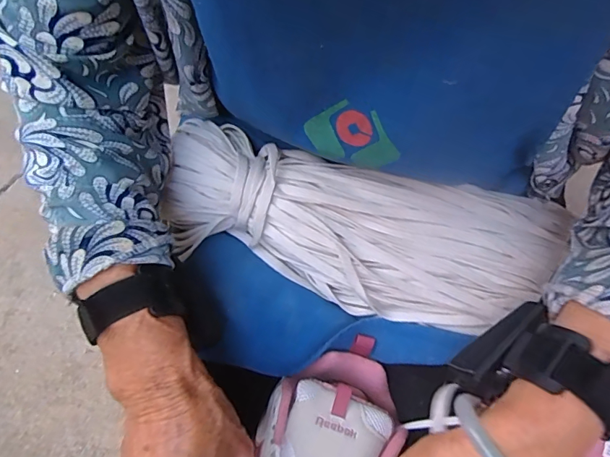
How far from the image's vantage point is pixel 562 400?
0.687ft

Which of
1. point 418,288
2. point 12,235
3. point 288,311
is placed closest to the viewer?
point 418,288

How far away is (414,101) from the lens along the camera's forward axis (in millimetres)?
249

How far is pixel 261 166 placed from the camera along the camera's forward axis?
34.7 cm

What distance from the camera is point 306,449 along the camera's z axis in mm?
304

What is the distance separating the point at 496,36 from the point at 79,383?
749mm

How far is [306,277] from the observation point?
38.3 cm

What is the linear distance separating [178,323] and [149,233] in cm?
5.8

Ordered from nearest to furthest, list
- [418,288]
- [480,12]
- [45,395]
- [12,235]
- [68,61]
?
[480,12] → [68,61] → [418,288] → [45,395] → [12,235]

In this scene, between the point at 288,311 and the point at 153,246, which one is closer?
the point at 153,246

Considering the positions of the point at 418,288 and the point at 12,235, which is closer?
the point at 418,288

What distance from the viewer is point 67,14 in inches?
9.21

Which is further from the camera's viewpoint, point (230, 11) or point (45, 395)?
point (45, 395)

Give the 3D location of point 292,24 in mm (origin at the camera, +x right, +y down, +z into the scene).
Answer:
(-7, -107, 229)

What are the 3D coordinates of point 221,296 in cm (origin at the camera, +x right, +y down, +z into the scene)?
(-6.8, 5.5, 35.4)

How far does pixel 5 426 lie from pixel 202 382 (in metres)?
0.624

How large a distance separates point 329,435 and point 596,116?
0.878 ft

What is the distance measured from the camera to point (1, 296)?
75.7cm

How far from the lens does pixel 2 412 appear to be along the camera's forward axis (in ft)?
2.262

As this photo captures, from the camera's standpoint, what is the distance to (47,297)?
754mm

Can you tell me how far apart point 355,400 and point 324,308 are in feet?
0.274

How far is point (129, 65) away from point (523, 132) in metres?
0.260

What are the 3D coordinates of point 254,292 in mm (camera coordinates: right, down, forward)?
(-42, 54, 366)
